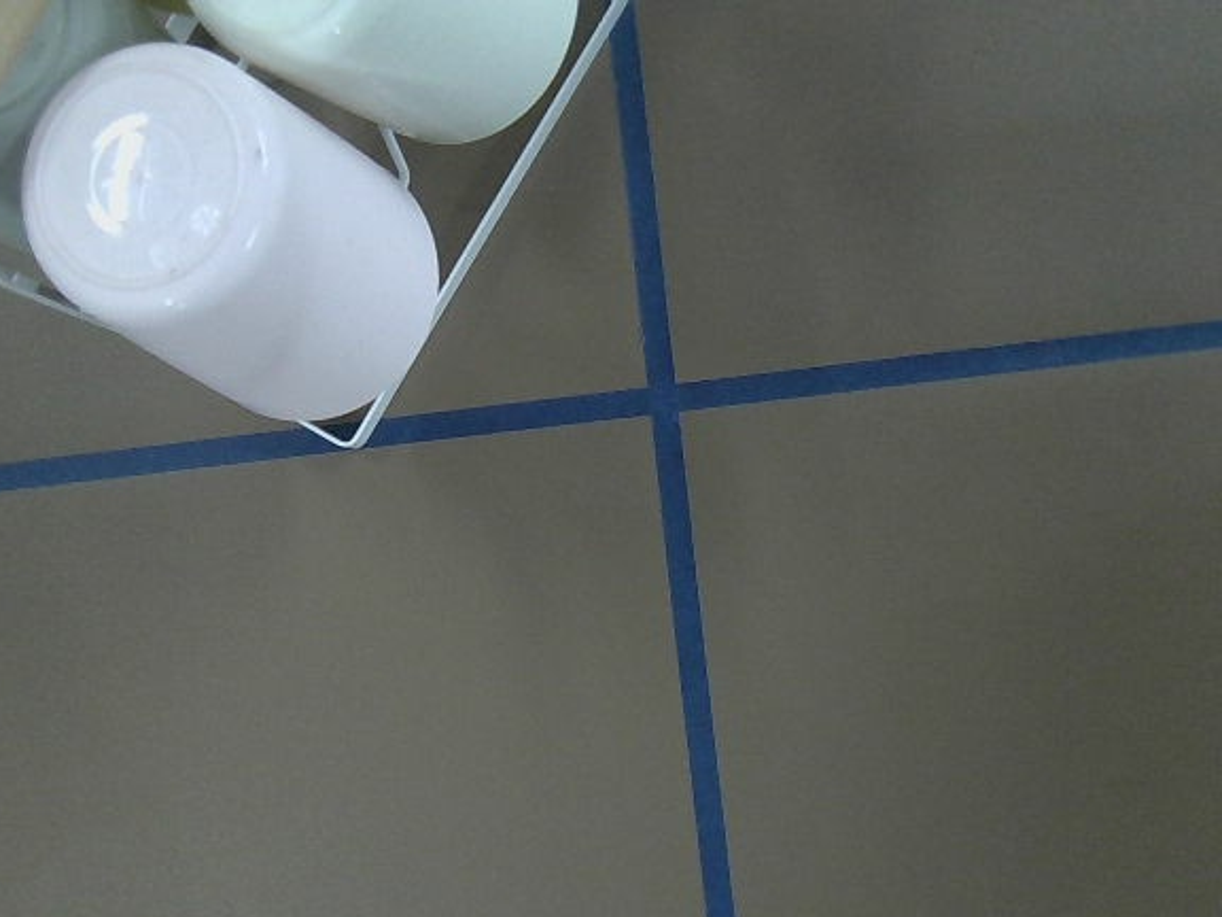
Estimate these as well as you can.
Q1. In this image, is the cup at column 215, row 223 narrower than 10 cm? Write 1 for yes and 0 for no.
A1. 1

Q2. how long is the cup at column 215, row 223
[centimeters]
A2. 9.8 cm

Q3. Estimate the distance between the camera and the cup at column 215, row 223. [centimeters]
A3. 19.9 cm

